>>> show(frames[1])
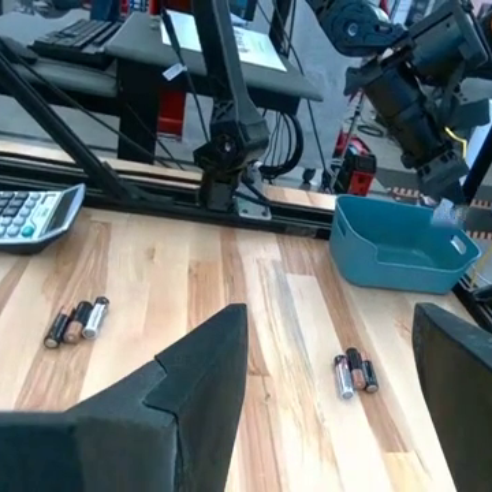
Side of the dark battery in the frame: left.
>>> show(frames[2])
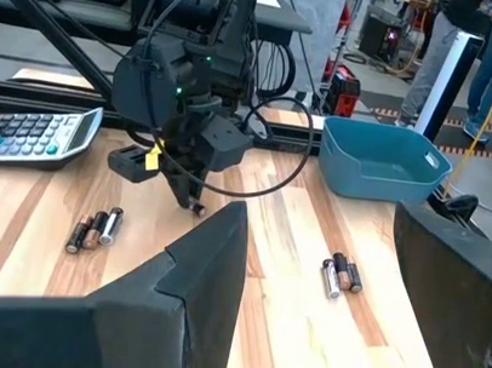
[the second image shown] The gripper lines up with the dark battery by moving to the left.
